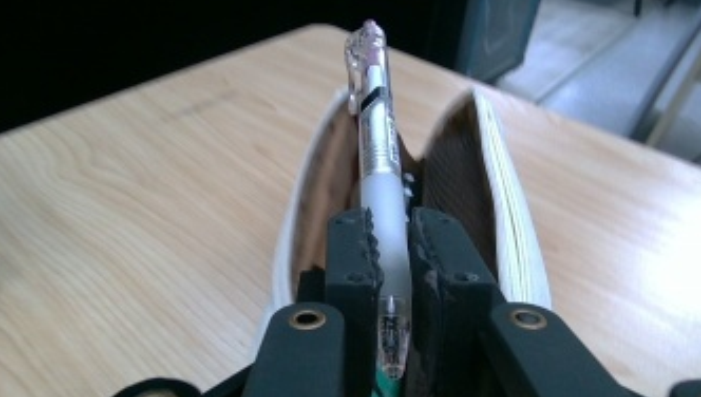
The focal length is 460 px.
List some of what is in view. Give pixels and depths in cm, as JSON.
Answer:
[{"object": "white pen", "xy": [376, 146], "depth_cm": 13.7}]

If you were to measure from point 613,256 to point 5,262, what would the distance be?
393mm

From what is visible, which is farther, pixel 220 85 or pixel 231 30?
pixel 231 30

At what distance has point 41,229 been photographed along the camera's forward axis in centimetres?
30.5

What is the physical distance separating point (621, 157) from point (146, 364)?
1.305ft

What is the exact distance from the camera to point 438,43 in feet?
4.48

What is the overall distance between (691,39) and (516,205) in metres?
1.58

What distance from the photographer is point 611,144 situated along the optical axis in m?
0.41

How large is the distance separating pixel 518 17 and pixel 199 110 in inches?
62.94

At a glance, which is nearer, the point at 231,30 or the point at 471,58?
the point at 231,30

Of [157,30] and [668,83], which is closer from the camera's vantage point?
[157,30]

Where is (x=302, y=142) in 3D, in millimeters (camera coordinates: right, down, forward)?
(-41, -47, 395)

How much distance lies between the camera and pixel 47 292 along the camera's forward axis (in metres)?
0.27

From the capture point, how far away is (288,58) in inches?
20.58

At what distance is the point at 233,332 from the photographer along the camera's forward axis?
0.25 metres

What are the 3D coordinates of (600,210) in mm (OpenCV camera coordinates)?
(188, 9, 343)

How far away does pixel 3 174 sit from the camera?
348 mm

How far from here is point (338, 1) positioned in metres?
1.38
